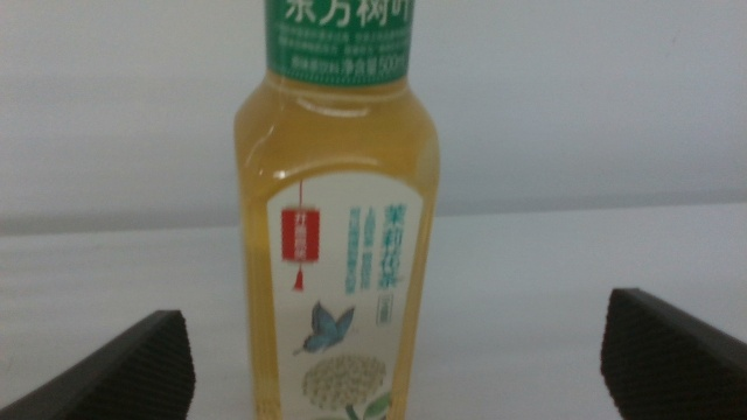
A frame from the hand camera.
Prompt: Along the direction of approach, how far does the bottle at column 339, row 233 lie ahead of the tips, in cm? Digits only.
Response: 3.3

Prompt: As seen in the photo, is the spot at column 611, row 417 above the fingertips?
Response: no

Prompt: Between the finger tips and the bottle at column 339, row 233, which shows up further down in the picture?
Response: the finger tips

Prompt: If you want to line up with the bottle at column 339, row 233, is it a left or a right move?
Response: left

